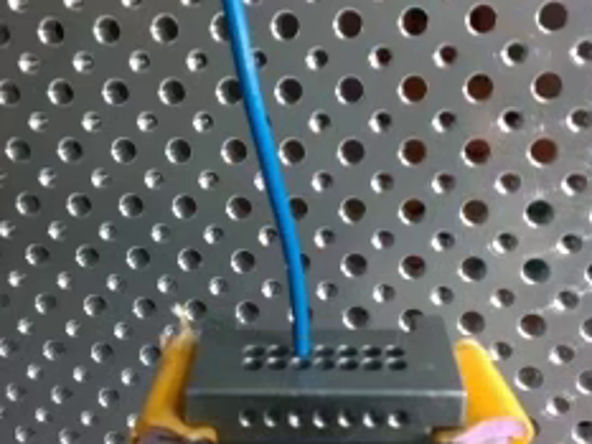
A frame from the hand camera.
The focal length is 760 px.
Q: Camera-to-pixel (x=85, y=102) range?
A: 26.7 cm.
Q: Checking: how far is pixel (x=49, y=376) from my camera right now?
A: 30.8 cm.
Q: Which one is less deep in the scene, pixel (x=557, y=87) or pixel (x=153, y=262)?
A: Pixel (x=557, y=87).
Q: Measure the straight-line distance from pixel (x=153, y=262) to pixel (x=539, y=419).
A: 15.0 cm.
Q: distance from camera to pixel (x=527, y=181)?
A: 24.3 cm.
